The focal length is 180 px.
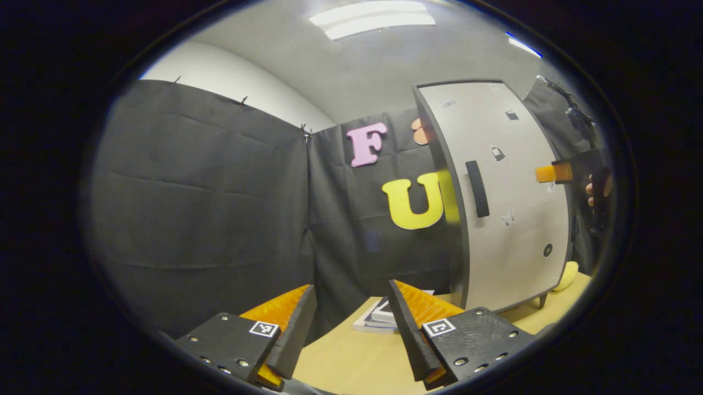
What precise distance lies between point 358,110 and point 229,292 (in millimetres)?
2937

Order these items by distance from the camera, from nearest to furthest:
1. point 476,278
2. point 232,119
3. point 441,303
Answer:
1. point 441,303
2. point 476,278
3. point 232,119

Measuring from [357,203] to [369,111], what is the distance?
223.1 cm

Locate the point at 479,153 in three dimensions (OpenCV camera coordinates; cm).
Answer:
(33.6, -13.5, 34.9)

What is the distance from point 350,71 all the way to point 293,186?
1843 millimetres

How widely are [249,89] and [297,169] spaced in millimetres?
1120

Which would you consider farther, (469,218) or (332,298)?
(332,298)

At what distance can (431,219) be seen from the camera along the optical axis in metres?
0.854

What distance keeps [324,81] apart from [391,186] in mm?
1920

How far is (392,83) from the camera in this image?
184.3 cm

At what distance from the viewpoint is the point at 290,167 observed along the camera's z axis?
1095 mm

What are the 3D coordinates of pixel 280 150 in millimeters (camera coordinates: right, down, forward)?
(-453, -366, 1050)

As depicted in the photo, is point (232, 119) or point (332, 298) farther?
point (332, 298)

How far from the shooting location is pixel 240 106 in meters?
0.776

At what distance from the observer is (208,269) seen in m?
0.490

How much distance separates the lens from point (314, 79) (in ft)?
5.596

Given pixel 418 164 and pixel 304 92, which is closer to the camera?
pixel 418 164

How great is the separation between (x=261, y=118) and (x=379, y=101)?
1984mm

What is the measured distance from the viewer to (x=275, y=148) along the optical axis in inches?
39.82

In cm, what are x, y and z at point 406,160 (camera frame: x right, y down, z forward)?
(34.3, -26.8, 99.4)

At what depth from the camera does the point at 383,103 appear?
90.36 inches

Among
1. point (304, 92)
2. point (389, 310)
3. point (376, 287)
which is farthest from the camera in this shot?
point (304, 92)

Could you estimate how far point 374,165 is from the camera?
1070mm
